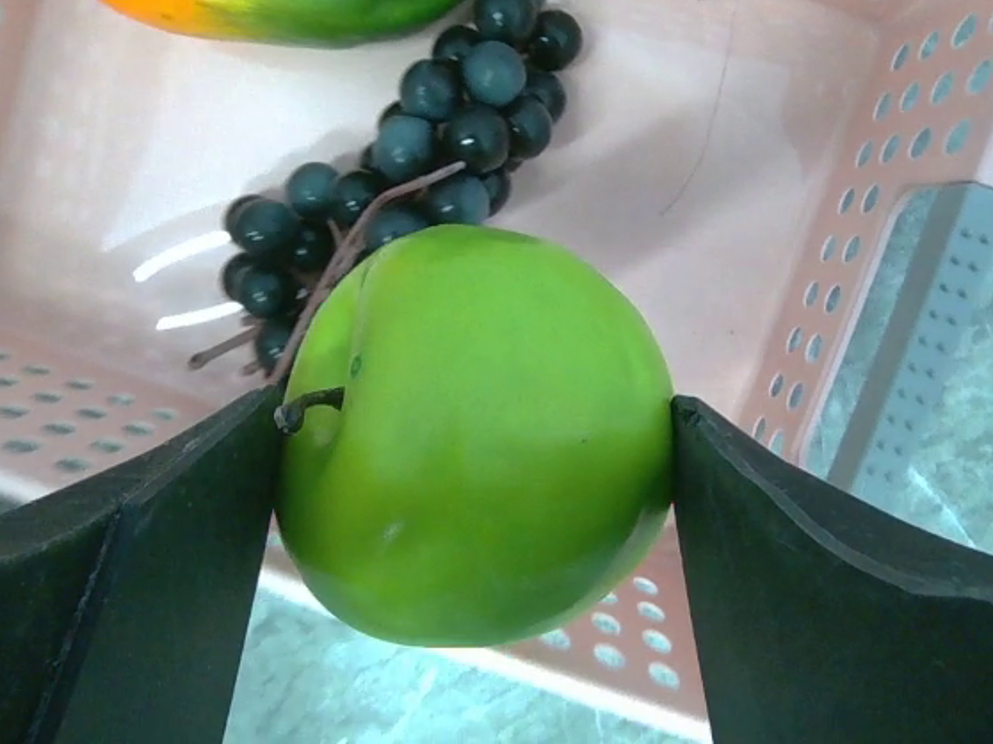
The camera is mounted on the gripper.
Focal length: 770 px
| width of the fruit located at (472, 493) in scene | 2.4 inches |
| the fruit located at (472, 493) distance from lens | 4.5 inches |
